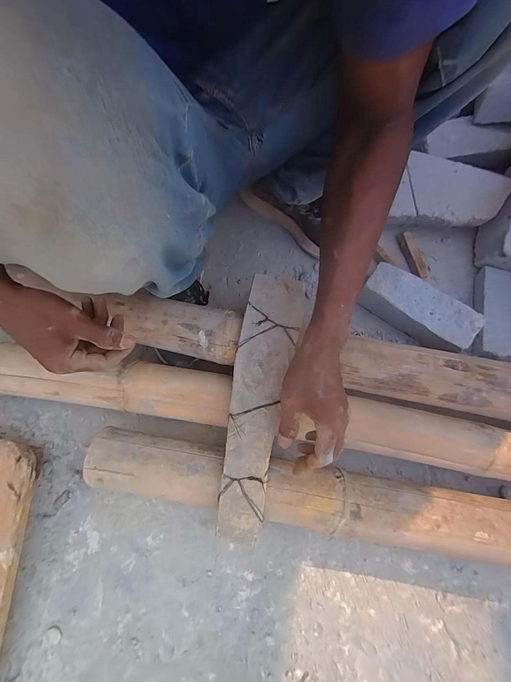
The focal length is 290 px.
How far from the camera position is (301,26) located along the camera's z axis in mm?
264

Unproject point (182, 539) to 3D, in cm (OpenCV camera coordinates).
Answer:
(-12.5, 34.1, 49.8)

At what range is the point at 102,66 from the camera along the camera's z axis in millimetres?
115

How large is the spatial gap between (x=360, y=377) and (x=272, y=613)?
403 millimetres

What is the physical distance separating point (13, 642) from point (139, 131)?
750 mm

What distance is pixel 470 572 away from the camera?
1.509 feet

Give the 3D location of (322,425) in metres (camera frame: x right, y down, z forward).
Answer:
(0.072, 0.092, 0.316)

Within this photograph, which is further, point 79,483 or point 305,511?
point 79,483

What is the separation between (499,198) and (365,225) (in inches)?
16.26

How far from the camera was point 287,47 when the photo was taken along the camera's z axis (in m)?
0.281

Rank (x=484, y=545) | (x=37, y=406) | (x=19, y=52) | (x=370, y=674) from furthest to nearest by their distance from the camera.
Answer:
(x=37, y=406) → (x=370, y=674) → (x=484, y=545) → (x=19, y=52)

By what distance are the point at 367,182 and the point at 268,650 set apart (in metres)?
0.672

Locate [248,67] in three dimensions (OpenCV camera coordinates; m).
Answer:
(-0.007, -0.279, 0.296)

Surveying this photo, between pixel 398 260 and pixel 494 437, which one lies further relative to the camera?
pixel 398 260

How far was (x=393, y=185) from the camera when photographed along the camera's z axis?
30.8 centimetres

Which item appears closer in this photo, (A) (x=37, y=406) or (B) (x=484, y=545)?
(B) (x=484, y=545)

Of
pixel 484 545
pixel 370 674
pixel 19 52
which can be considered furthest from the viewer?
pixel 370 674

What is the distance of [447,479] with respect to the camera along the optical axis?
49.2cm

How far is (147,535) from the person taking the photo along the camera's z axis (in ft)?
1.641

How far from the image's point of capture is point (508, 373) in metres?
0.414

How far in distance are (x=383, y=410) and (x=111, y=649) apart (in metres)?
0.574

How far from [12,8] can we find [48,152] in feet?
0.147

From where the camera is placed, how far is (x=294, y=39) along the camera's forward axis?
276 mm
